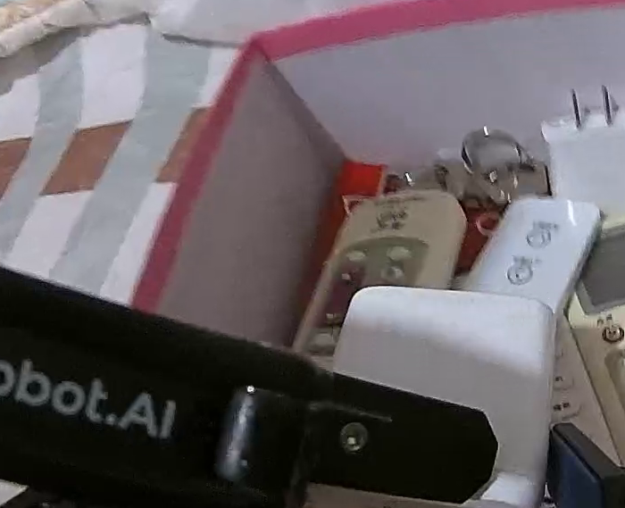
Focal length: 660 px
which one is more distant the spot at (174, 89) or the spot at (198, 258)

the spot at (174, 89)

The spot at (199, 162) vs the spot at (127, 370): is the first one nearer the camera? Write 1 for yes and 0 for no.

0

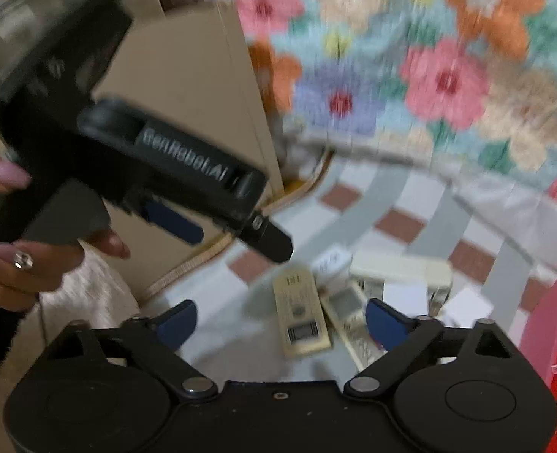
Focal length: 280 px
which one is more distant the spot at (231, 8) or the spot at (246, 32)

the spot at (246, 32)

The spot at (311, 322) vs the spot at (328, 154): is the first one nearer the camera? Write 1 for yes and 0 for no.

1

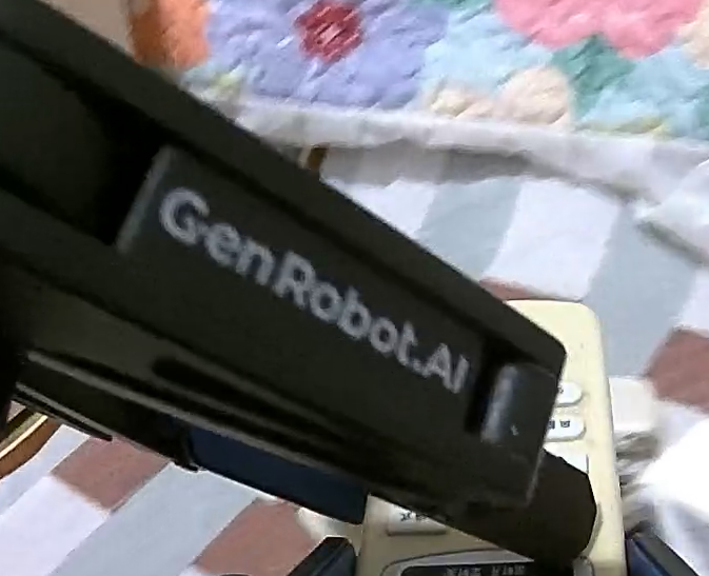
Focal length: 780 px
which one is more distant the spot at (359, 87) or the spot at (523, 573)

the spot at (359, 87)

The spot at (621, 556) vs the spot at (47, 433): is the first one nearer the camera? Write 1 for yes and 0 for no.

1

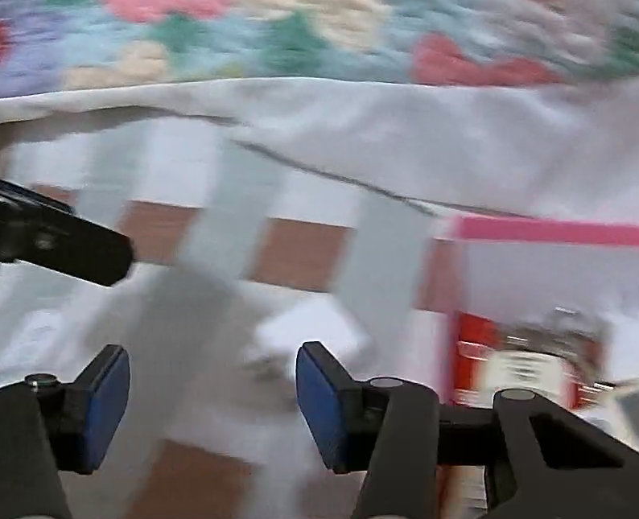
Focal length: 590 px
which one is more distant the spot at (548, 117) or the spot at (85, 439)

the spot at (548, 117)

